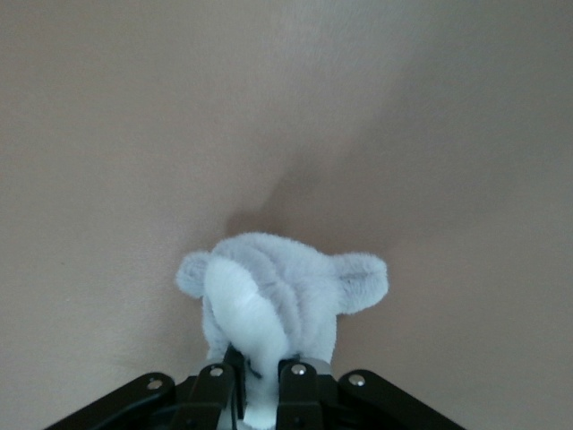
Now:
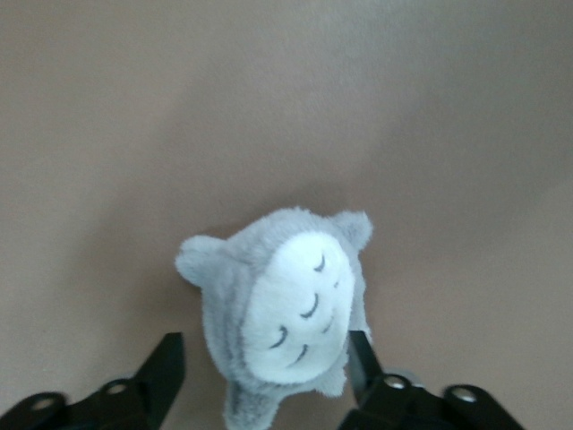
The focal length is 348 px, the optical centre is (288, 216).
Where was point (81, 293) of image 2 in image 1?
[91, 224]
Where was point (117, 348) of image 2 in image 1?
[131, 275]
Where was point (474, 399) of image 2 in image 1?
on the gripper
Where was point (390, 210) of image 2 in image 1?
[387, 116]
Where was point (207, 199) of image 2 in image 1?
[201, 120]
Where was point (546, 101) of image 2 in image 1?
out of view
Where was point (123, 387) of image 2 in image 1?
on the gripper
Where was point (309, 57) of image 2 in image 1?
out of view
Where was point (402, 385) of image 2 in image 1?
on the gripper
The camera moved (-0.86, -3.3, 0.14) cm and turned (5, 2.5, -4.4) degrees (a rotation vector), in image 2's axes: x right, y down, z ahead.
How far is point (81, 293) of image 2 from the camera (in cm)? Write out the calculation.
Same point in image 1: (91, 224)
Lens distortion: small
Without the rotation = (91, 224) rotated by (-5, -2.5, 4.4) degrees = (68, 239)
Shift in y = 239 - 293 = -54 px
Pixels from centre = 239 - 216 = 23 px
Depth = (focal length * move down - pixels from centre * move ahead) / shift = (348 * (-3.3) - 23 * 0.14) / (-54) = (-1148.4 - 3.22) / (-54) = -1151.62 / (-54) = 21.3 cm
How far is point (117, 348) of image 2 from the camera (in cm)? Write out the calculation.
Same point in image 1: (131, 275)
Lens distortion: small
Without the rotation = (131, 275) rotated by (-5, -2.5, 4.4) degrees = (104, 295)
Shift in y = 295 - 348 = -53 px
Pixels from centre = 295 - 216 = 79 px
Depth = (focal length * move down - pixels from centre * move ahead) / shift = (348 * (-3.3) - 79 * 0.14) / (-53) = (-1148.4 - 11.06) / (-53) = -1159.46 / (-53) = 21.9 cm
